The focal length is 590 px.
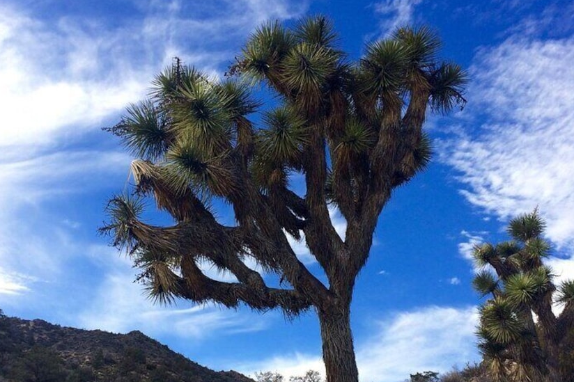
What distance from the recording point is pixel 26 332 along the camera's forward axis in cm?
3316

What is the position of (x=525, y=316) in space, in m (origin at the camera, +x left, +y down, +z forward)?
(-6.33, 3.33, 15.76)

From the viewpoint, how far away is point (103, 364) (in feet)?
96.2

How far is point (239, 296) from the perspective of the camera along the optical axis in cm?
1011

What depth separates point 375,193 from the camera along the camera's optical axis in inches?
408

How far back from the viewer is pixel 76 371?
26996 mm

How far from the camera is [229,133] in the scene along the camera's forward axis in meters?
10.4

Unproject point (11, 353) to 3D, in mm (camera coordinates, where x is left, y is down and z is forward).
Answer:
(13040, 7714, 28037)

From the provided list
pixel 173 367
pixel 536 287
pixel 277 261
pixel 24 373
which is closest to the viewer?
pixel 277 261

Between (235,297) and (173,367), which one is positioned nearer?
(235,297)

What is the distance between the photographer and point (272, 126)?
10.0 meters

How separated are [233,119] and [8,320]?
29.6 metres

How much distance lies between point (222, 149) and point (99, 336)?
93.5 ft

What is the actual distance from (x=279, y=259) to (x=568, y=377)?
34.7 feet

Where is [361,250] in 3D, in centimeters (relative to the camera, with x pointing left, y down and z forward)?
(-127, 102, 1009)

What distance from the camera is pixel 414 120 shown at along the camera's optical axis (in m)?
11.1

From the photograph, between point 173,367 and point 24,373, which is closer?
point 24,373

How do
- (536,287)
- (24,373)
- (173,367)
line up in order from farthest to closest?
(173,367) > (24,373) > (536,287)

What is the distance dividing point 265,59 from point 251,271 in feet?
12.6

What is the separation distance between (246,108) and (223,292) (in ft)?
10.8

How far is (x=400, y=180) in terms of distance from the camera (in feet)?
36.5

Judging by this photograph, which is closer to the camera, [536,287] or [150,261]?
[150,261]

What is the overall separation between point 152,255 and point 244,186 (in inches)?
90.4
